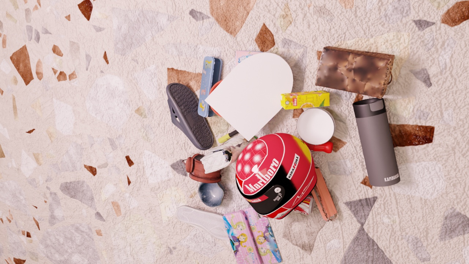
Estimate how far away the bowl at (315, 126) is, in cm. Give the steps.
Opposite edges: (296, 126), (334, 126)
Physical span across the line of sight: about 11.7 cm
Span in the image = 334 - 296 = 38 px
Focal length: about 340 px
Distance = focal length * physical span / span in the image = 340 * 11.7 / 38 = 104.7 cm
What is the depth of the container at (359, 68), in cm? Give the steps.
Opposite edges: (318, 66), (392, 77)
Physical span across the line of sight: about 20.5 cm
Span in the image = sqrt((392 - 318)^2 + (77 - 66)^2) = 75 px
Distance = focal length * physical span / span in the image = 340 * 20.5 / 75 = 92.9 cm
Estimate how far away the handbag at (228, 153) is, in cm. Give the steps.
Opposite edges: (203, 165), (256, 137)
Physical span across the line of sight: about 19.8 cm
Span in the image = sqrt((256 - 203)^2 + (165 - 137)^2) = 60 px
Distance = focal length * physical span / span in the image = 340 * 19.8 / 60 = 112.2 cm
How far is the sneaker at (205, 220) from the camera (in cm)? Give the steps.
Opposite edges: (176, 213), (229, 238)
Physical span across the line of sight: about 22.7 cm
Span in the image = sqrt((229 - 176)^2 + (238 - 213)^2) = 59 px
Distance = focal length * physical span / span in the image = 340 * 22.7 / 59 = 130.8 cm
